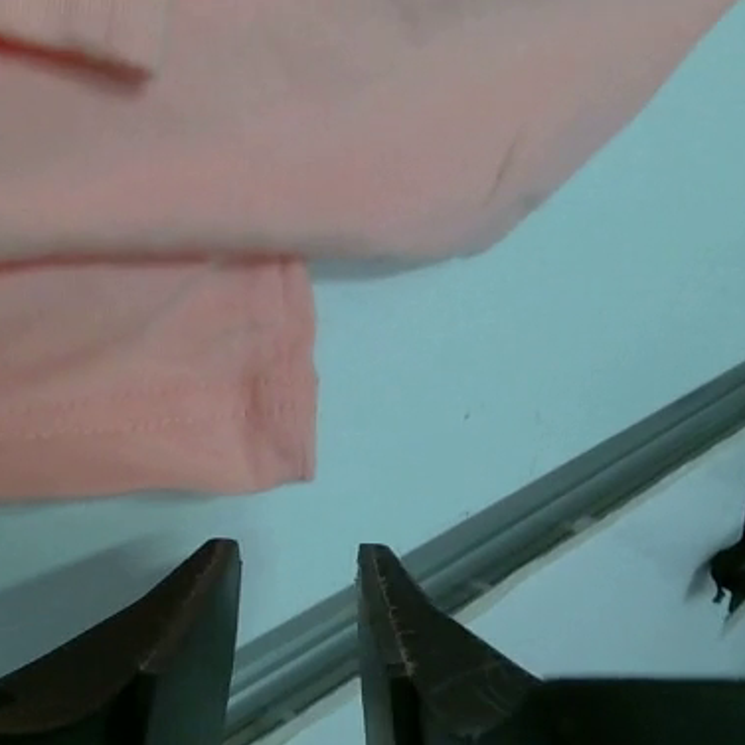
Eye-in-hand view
Prompt: Does the pink cloth located at (14, 222) lie closer than 1.5 inches to the tips of the claw? Answer yes or no.
Response: no

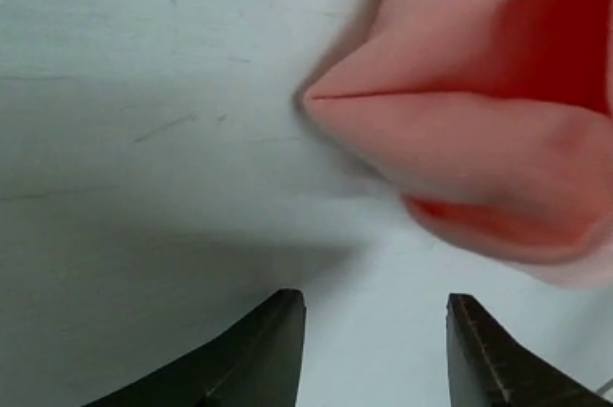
Prompt: Does the pink cloth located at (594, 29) lie closer than 2 inches to the tips of the claw? Answer yes or no.
Response: no

